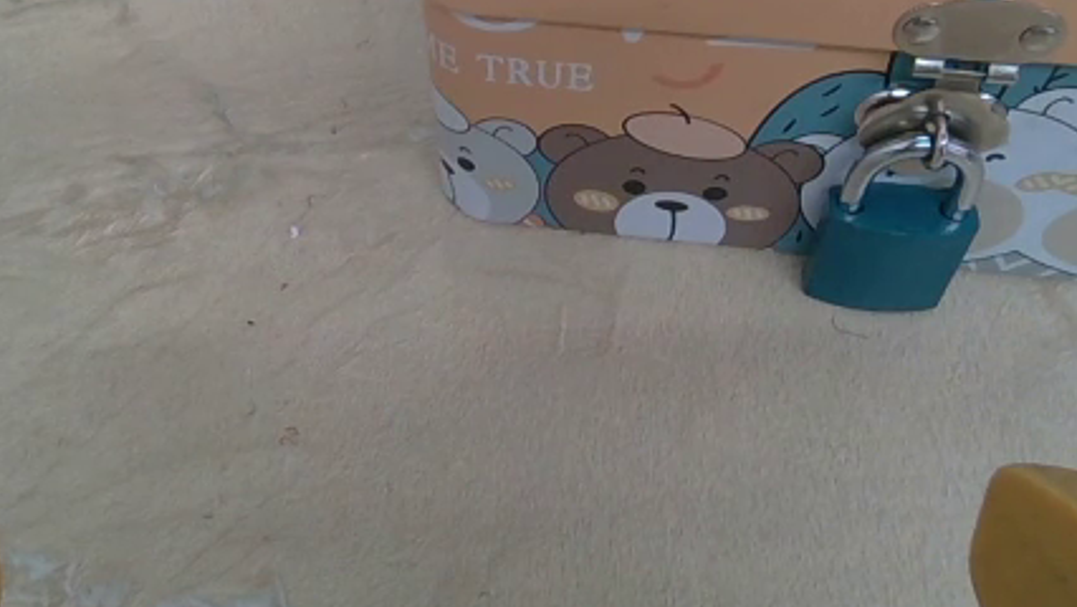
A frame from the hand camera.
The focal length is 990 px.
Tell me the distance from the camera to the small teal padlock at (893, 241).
17 centimeters
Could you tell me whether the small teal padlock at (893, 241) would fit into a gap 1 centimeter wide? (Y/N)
N
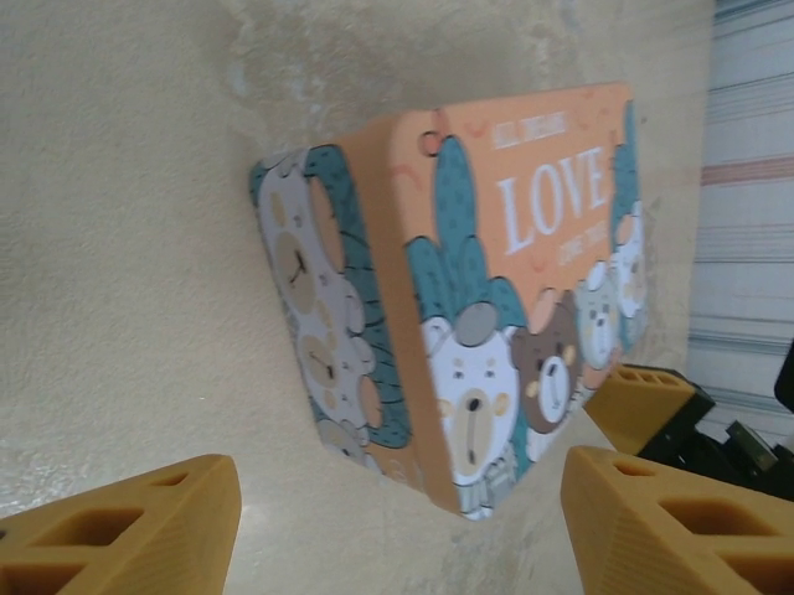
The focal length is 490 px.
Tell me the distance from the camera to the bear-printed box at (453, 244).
14 centimeters
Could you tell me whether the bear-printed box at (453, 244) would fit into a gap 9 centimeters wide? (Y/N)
N
